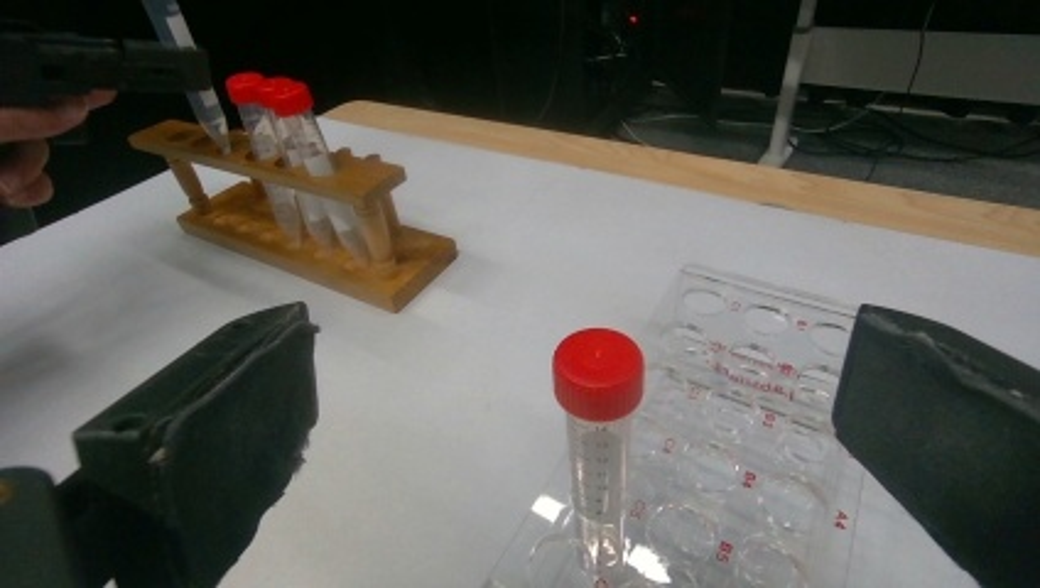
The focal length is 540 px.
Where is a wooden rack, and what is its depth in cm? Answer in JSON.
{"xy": [229, 219], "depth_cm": 42.4}
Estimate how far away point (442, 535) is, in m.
0.22
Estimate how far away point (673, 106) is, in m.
2.05
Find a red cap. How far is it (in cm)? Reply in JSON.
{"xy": [597, 358], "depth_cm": 12.1}
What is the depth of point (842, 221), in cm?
36.2
